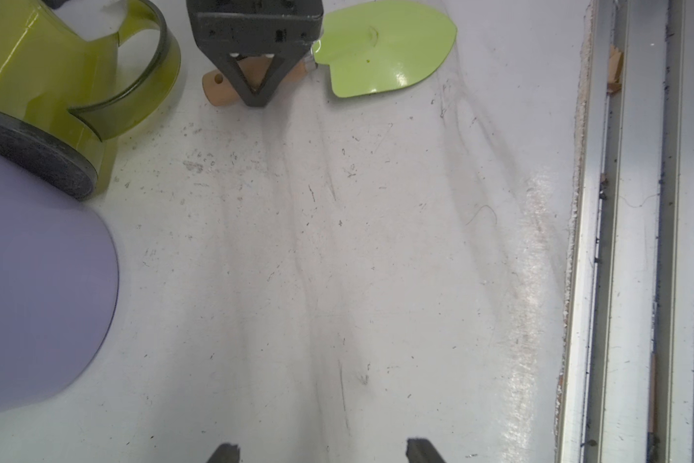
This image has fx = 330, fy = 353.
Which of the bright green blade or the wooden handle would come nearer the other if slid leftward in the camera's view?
the bright green blade
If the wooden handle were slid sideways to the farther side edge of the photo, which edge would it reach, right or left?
right
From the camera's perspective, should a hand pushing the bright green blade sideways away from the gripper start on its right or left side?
left
